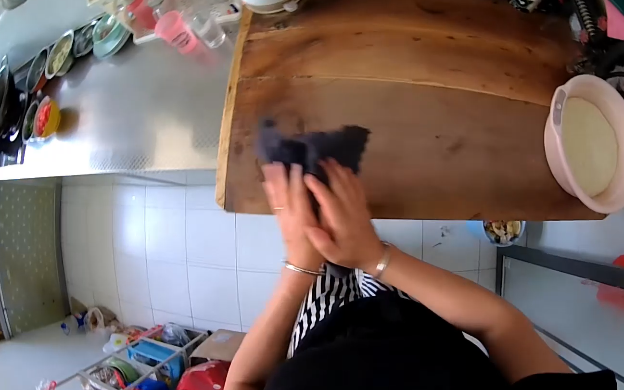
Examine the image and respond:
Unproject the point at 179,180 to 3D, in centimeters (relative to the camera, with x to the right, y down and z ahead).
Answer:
(-69.0, -6.9, 142.4)

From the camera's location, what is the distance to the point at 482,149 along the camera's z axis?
524mm

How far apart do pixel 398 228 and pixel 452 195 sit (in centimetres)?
122.7

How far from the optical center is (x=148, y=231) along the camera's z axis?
1440 mm

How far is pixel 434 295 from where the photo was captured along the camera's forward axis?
14.32 inches

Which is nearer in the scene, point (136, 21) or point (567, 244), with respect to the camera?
point (136, 21)

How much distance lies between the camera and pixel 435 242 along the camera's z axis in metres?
1.263

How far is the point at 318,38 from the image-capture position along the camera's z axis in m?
0.590

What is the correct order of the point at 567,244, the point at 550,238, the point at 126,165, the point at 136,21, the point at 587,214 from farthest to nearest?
1. the point at 126,165
2. the point at 550,238
3. the point at 567,244
4. the point at 136,21
5. the point at 587,214

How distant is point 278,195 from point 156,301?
1472mm

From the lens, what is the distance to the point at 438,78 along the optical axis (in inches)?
21.15

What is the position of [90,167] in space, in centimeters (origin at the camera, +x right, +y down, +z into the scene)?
(-134.8, -15.4, 140.6)

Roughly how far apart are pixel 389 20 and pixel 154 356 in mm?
1502

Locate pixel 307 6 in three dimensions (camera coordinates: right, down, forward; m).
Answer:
(-0.025, -0.442, 0.594)

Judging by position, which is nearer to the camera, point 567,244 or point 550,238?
point 567,244

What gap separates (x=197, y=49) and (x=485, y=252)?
1455mm

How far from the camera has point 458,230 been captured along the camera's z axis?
124.1 cm

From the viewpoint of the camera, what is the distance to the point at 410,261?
0.381m

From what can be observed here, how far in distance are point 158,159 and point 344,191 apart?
1.392 m

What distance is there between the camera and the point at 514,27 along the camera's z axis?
514 mm

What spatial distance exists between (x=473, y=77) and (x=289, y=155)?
453mm

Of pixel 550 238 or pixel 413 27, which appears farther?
pixel 550 238

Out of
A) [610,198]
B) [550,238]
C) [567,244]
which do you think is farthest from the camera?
[550,238]
